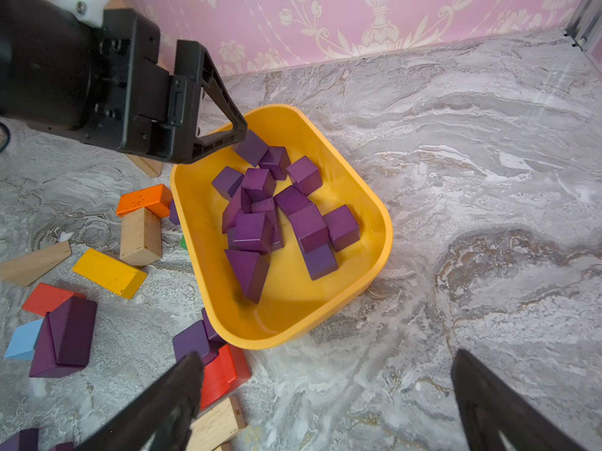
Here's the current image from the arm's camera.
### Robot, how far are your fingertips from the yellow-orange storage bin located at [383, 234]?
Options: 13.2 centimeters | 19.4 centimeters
13.2 centimeters

